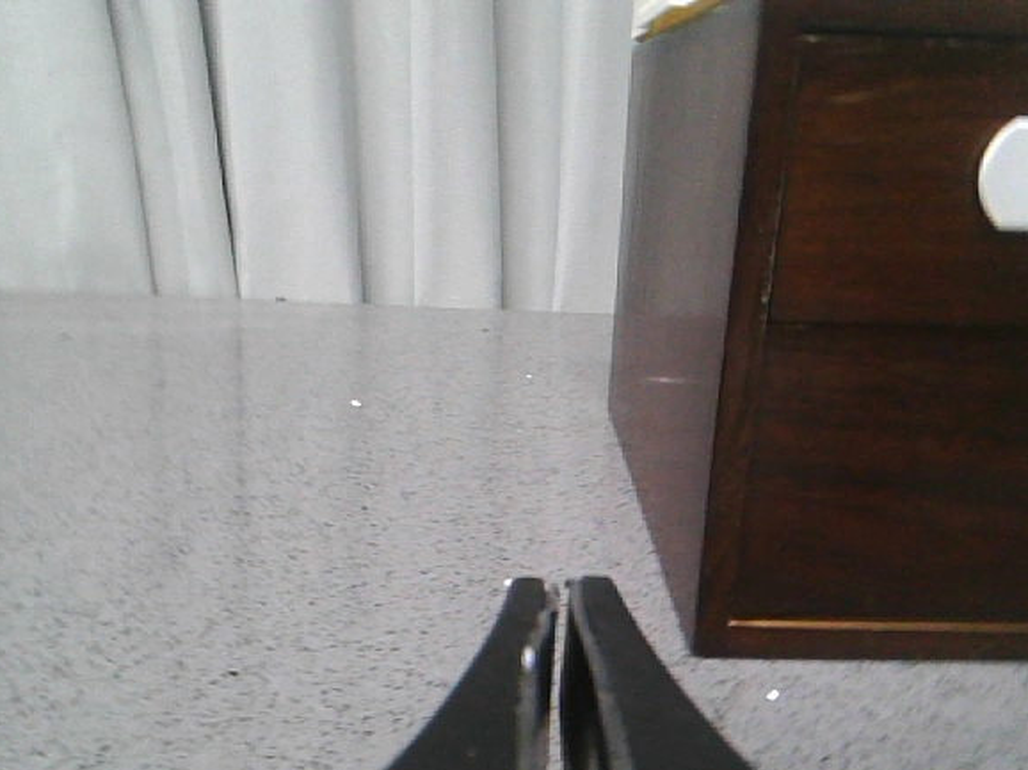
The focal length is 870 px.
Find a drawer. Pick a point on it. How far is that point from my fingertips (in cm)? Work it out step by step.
Where the fingertips would meet: pixel (558, 640), depth ≈ 11.6 cm
Drawer: pixel (886, 240), depth ≈ 25.9 cm
Forward = object depth − fingertip depth = 25.9 − 11.6 = 14.3 cm
Right of the fingertips ≈ 9.6 cm
Down from the fingertips ≈ -7.7 cm
Distance = √(forward² + right² + down²) = √(14.3² + 9.6² + (-7.7)²) = 18.9 cm
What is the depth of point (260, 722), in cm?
25.9
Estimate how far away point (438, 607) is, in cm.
32.0
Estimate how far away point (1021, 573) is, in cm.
29.5
